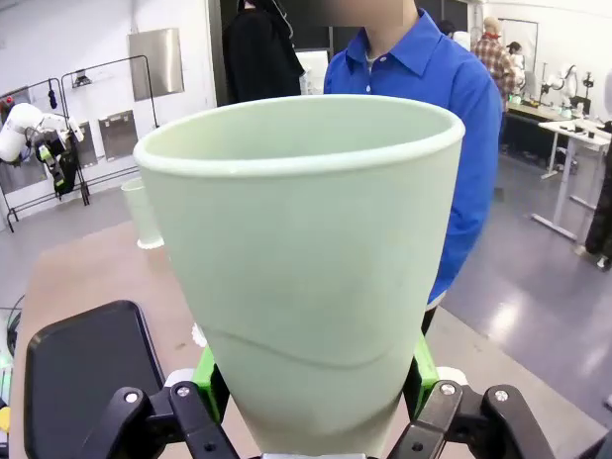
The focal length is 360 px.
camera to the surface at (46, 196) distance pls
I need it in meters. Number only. 3.30
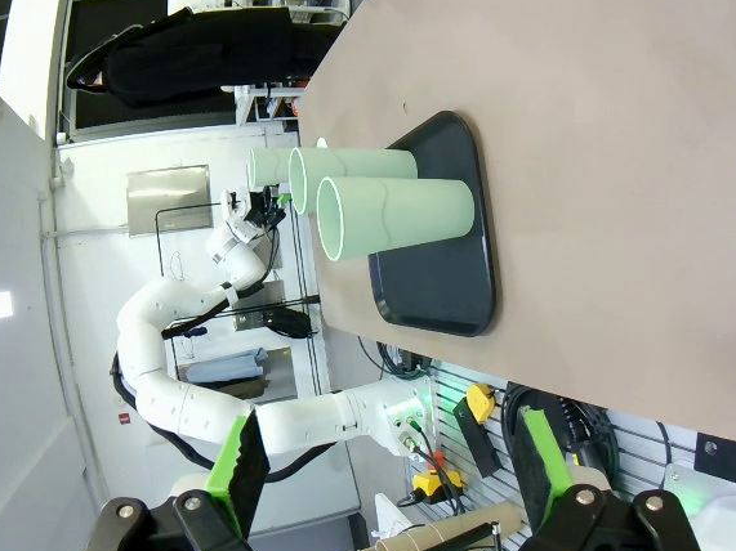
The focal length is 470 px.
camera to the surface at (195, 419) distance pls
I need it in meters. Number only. 0.88
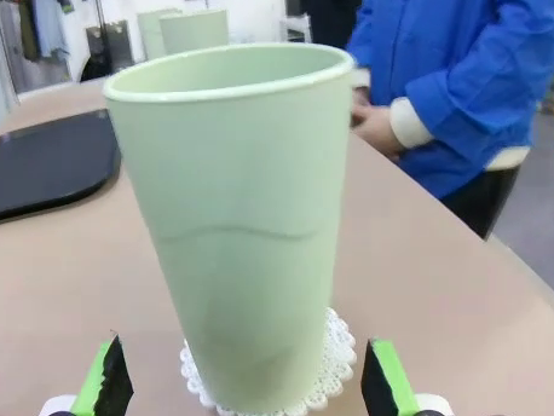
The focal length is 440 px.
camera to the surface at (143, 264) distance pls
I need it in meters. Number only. 0.31
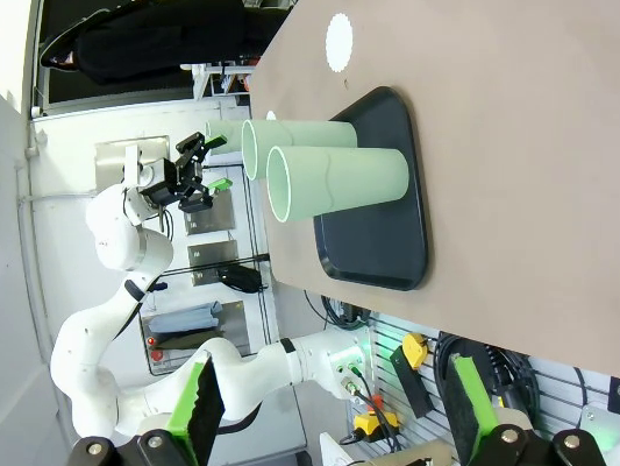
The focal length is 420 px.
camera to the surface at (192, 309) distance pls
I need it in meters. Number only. 3.94
